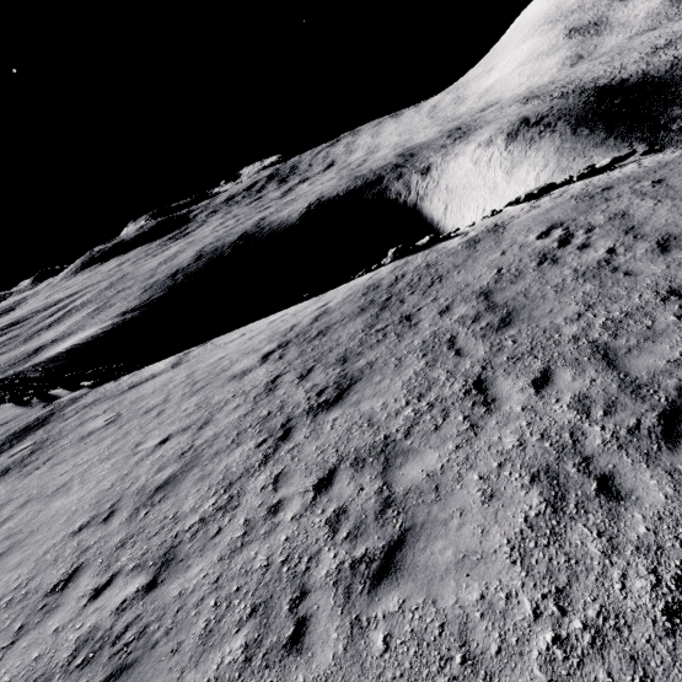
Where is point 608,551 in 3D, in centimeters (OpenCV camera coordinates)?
(285, 224, 406)

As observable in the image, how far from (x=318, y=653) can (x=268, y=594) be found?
1.17 metres

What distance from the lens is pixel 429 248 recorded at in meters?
17.4

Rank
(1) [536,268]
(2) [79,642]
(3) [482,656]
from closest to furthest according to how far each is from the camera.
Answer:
1. (3) [482,656]
2. (2) [79,642]
3. (1) [536,268]

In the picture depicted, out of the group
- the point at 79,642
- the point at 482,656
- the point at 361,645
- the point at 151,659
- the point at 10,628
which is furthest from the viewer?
the point at 10,628

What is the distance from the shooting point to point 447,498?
543 centimetres

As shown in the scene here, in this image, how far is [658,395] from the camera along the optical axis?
5456 millimetres

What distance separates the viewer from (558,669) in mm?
3439

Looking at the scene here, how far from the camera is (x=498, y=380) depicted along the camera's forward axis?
714cm

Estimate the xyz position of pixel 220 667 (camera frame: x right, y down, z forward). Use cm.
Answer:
(-144, 393, 473)

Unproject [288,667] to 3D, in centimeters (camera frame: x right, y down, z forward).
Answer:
(-59, 368, 441)

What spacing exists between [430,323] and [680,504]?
6527 millimetres

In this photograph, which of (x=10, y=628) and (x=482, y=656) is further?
(x=10, y=628)

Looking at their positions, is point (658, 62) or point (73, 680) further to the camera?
point (658, 62)

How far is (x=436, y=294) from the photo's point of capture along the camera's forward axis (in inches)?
457

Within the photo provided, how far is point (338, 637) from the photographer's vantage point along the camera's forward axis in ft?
14.6

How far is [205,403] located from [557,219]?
12.7 meters

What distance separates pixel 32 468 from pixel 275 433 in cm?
917

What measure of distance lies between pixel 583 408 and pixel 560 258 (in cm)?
600

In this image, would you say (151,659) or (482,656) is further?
(151,659)

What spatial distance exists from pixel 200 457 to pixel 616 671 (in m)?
7.98

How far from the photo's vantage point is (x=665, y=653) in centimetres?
324

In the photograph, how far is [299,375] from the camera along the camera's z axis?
1062 cm
